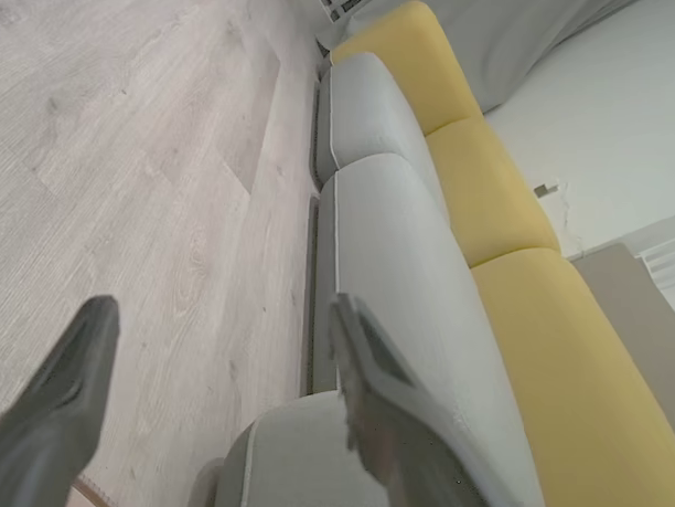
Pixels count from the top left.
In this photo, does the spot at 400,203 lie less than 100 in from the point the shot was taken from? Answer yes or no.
yes
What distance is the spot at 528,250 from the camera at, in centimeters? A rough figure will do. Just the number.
220
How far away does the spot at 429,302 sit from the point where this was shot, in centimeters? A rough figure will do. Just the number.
128
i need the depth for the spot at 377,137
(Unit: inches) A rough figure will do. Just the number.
80
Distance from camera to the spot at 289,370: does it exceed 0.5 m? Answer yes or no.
yes
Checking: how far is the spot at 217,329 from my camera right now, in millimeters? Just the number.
1037
